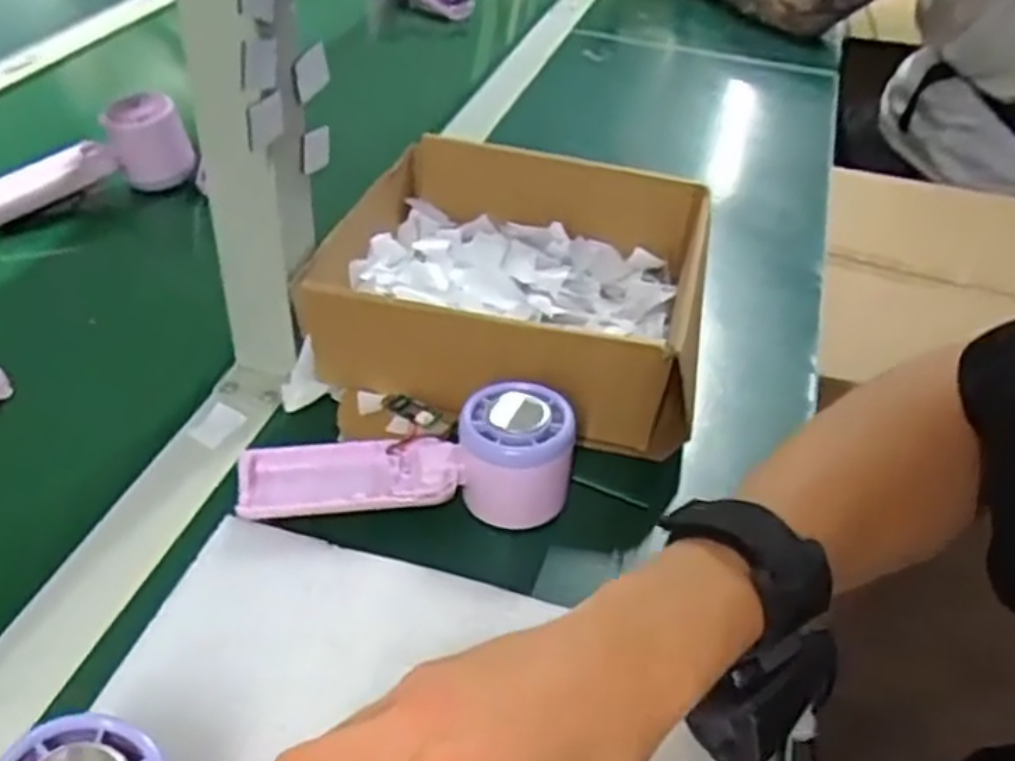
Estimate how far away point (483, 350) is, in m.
0.52
